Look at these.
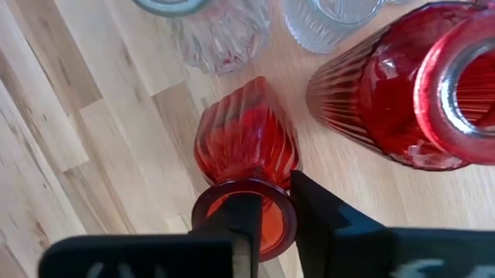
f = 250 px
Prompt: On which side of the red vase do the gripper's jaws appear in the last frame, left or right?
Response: Left

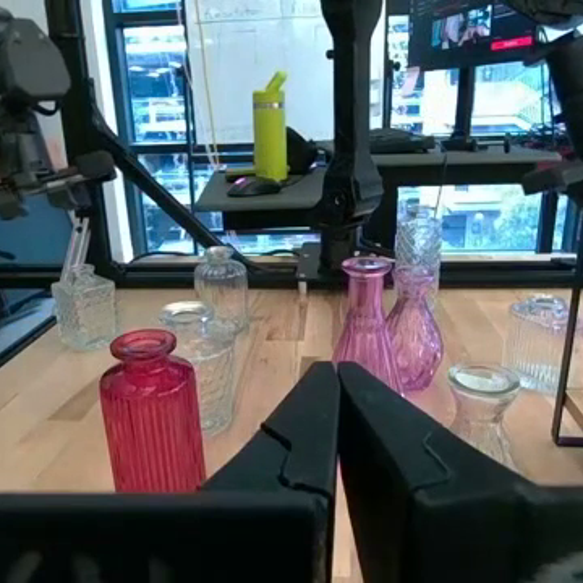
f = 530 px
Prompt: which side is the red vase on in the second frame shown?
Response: Left

